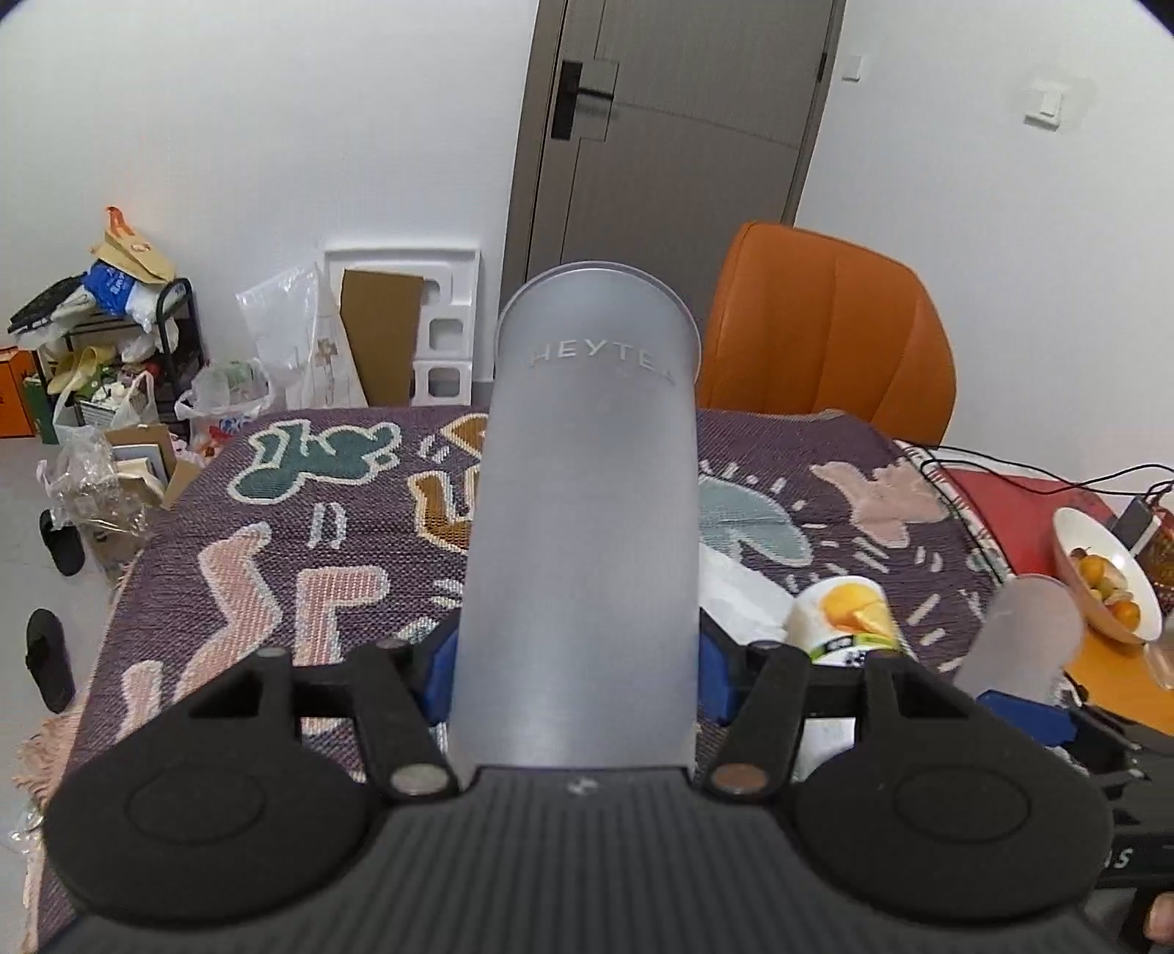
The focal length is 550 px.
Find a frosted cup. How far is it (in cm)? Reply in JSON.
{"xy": [577, 647], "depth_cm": 10.7}
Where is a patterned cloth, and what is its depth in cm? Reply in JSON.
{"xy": [323, 534], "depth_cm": 31.3}
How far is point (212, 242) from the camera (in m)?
1.220
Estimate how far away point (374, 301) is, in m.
1.413
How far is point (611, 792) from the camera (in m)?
0.060
